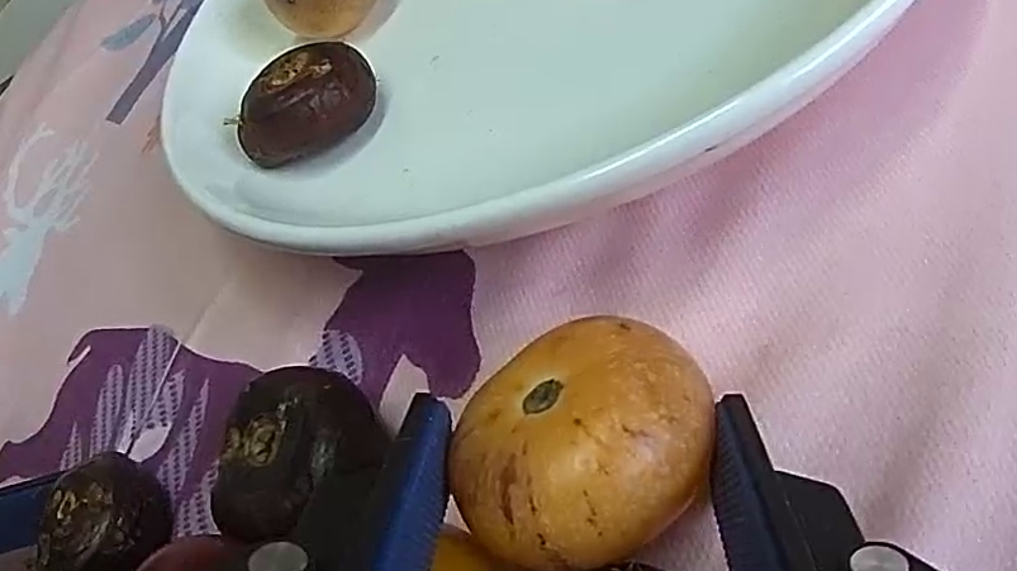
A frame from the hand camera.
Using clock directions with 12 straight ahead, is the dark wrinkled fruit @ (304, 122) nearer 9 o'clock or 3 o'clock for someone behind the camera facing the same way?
9 o'clock.

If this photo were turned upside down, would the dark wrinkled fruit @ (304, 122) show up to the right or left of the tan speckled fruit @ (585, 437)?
Right.

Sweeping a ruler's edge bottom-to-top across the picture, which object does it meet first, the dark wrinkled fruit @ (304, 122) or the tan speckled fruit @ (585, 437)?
The tan speckled fruit.

